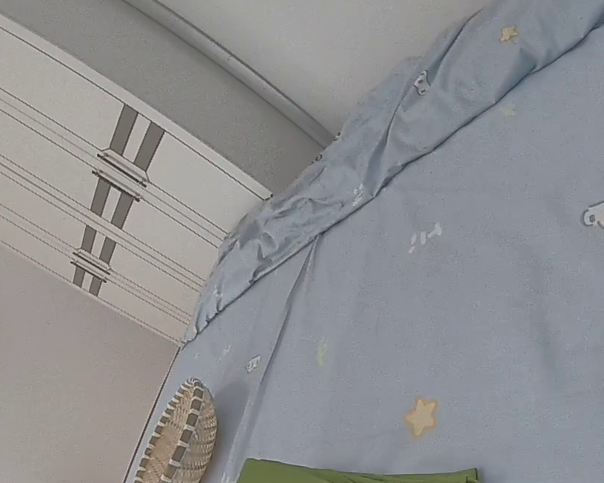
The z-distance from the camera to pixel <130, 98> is fifty-four inches.
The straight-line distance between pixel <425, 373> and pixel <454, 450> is three inches.
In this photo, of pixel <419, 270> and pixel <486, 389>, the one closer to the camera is pixel <486, 389>.
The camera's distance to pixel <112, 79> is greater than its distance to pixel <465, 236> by thirty-seven inches.
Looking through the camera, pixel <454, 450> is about nine inches away.
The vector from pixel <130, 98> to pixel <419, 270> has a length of fifty-two inches.
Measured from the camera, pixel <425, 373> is twelve inches away.
